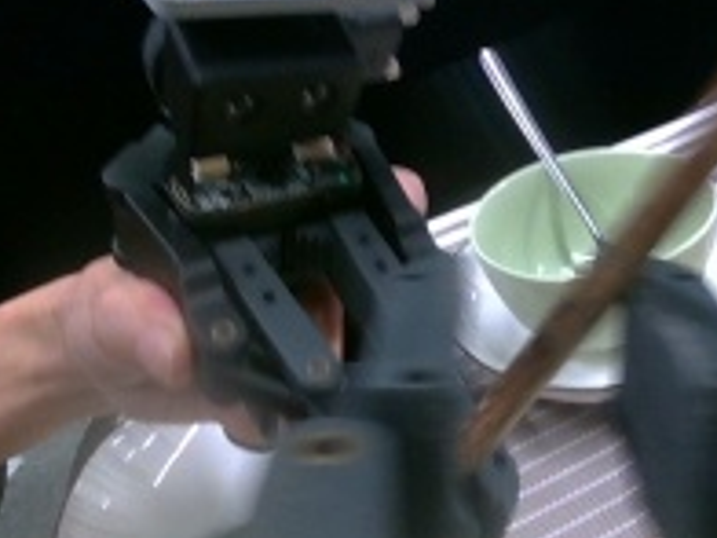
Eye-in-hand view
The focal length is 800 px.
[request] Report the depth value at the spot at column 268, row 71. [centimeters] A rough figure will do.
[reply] 17 cm
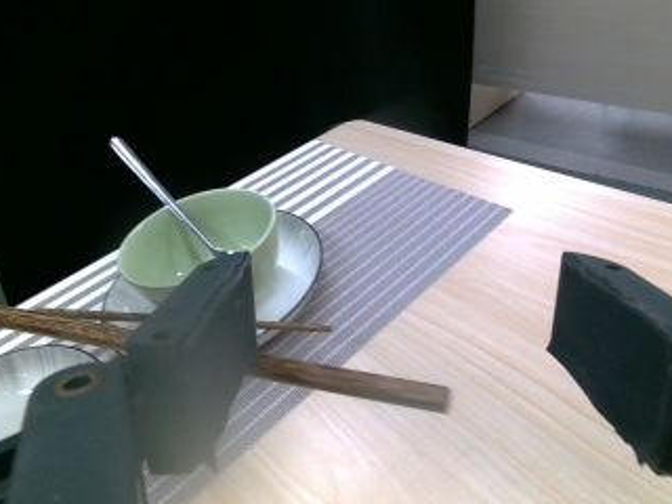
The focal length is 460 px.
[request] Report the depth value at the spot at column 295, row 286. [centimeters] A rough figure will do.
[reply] 39 cm
